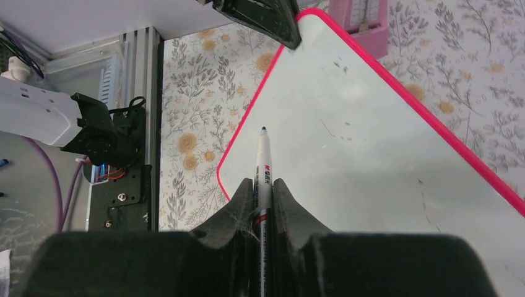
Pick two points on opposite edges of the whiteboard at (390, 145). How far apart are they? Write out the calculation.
True size ≈ 23.7 cm
Endpoints: (255, 96), (509, 188)
Size in the image = √((509 − 255)² + (188 − 96)²) = 270 px
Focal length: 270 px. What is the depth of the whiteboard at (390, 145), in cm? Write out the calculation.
Depth = focal length × true size ÷ size in the image = 270 × 23.7 ÷ 270 = 23.7 cm
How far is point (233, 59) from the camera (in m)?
0.543
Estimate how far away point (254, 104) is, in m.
0.321
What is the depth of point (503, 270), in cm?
17.3
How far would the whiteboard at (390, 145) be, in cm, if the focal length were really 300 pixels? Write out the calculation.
Depth = focal length × true size ÷ size in the image = 300 × 23.7 ÷ 270 = 26.3 cm
